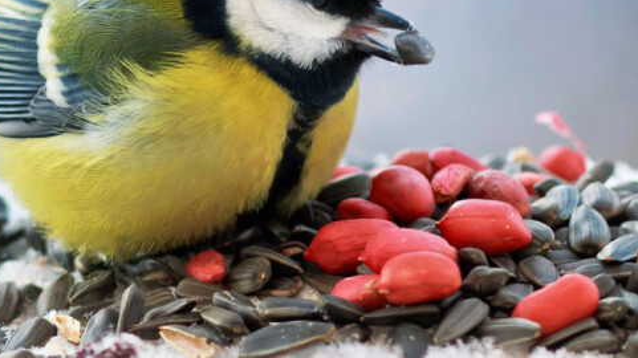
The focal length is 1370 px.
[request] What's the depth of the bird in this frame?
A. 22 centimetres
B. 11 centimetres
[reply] A.
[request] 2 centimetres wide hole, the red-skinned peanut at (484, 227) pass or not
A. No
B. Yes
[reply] B.
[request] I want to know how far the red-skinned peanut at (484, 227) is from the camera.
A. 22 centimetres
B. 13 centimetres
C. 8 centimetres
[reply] A.
